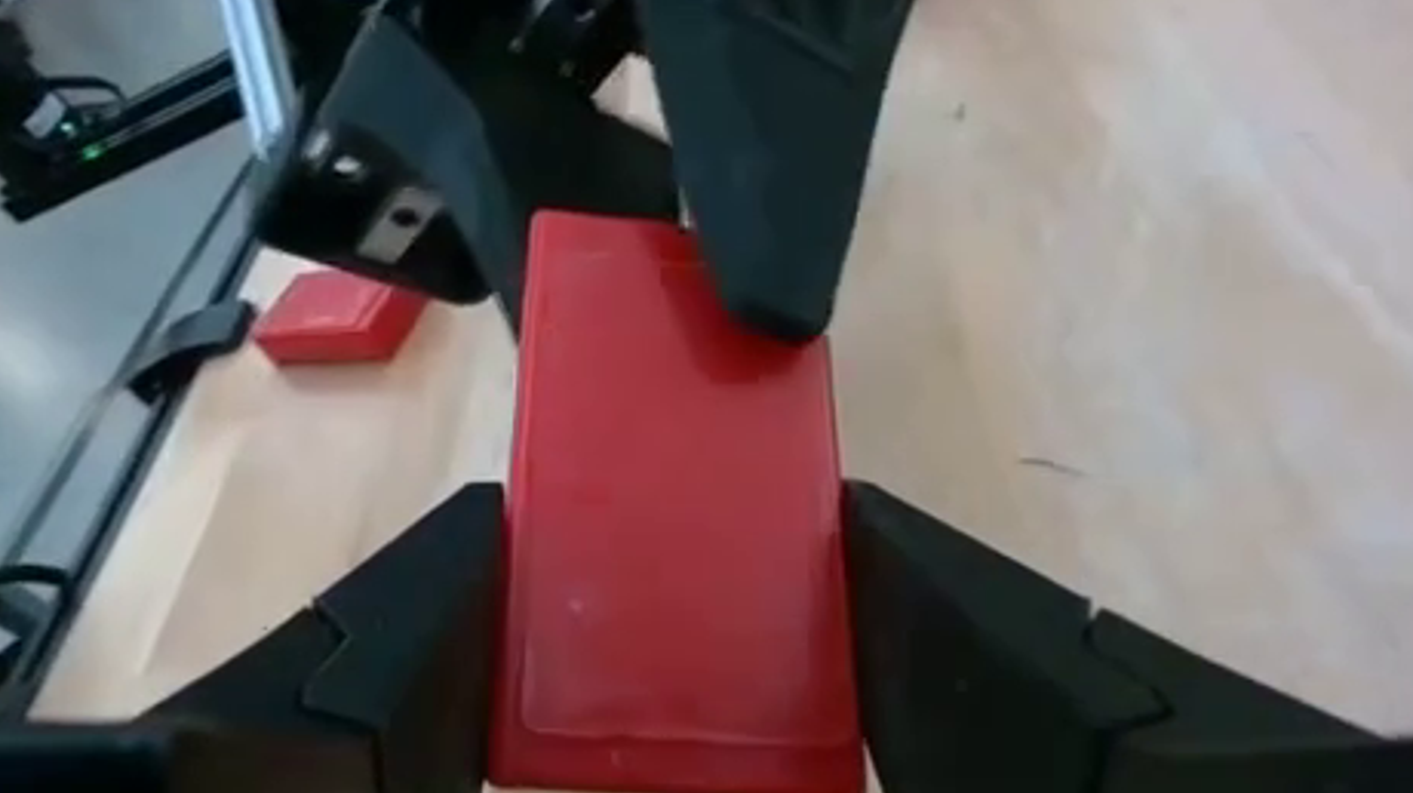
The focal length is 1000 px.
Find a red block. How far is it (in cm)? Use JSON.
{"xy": [674, 686], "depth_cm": 9.1}
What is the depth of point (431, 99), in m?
0.154
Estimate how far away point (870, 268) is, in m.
0.261
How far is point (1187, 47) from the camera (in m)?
0.263
